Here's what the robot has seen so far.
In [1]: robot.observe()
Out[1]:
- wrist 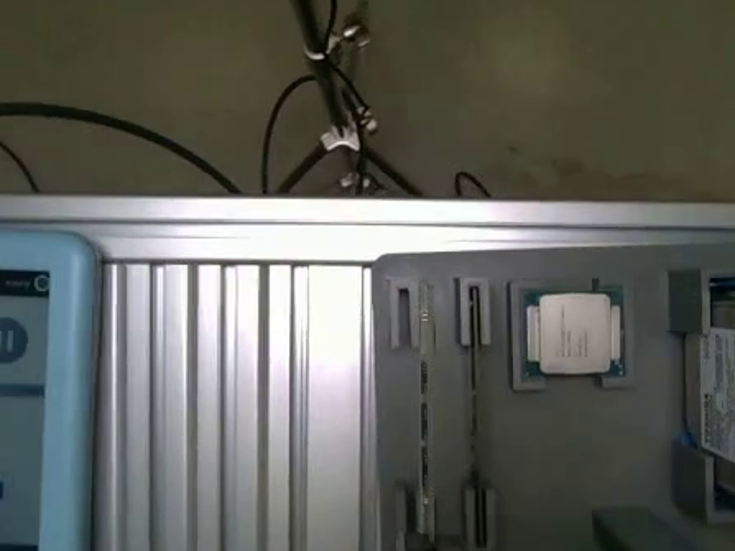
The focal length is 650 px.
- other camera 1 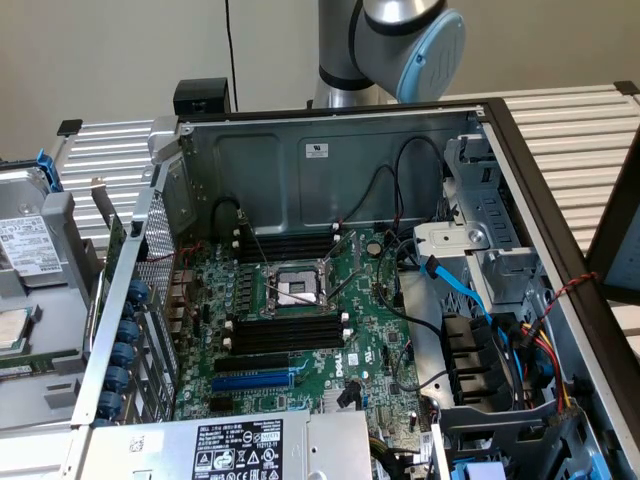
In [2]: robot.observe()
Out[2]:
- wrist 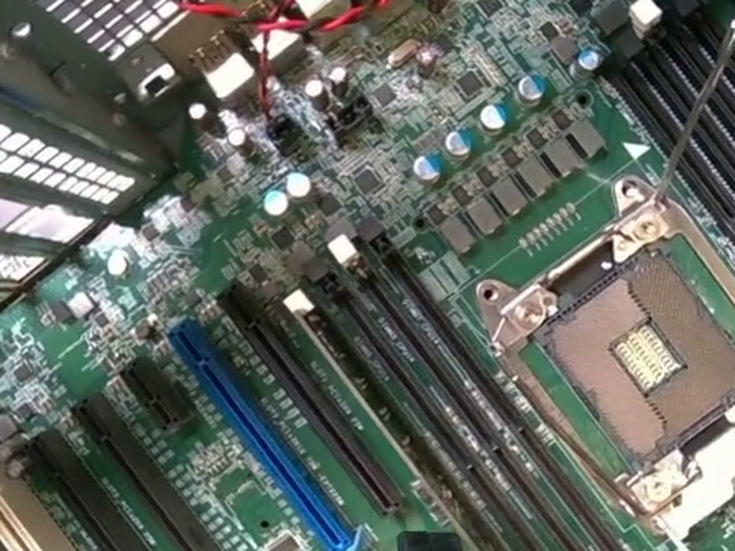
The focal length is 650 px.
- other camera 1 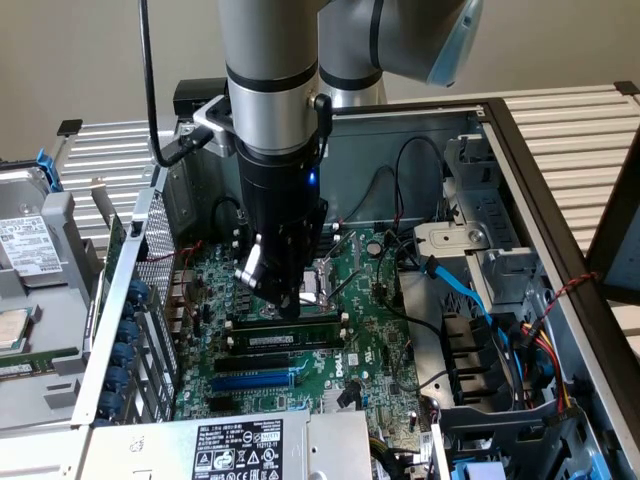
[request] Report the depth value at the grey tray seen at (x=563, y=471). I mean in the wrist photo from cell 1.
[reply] Approximately 34.6 cm.
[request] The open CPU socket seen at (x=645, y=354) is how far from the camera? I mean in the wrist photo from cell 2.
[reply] About 20.9 cm from the camera.
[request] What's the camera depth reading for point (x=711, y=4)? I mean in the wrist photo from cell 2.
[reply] The camera is 20.8 cm from point (x=711, y=4).
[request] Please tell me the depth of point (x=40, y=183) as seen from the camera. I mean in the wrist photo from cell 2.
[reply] I'd estimate 17.0 cm.
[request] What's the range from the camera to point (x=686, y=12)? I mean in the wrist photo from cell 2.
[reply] That's 19.3 cm.
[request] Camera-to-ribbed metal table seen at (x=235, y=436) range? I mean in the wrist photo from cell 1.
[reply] Maybe 36.1 cm.
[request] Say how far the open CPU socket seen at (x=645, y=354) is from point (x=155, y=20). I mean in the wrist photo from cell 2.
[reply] I'd say 17.9 cm.
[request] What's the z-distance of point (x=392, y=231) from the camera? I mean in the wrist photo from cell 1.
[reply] 36.4 cm or so.
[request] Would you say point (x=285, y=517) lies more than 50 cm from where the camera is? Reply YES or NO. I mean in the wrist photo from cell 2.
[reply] NO
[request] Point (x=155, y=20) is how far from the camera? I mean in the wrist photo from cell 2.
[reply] The camera is 18.0 cm from point (x=155, y=20).
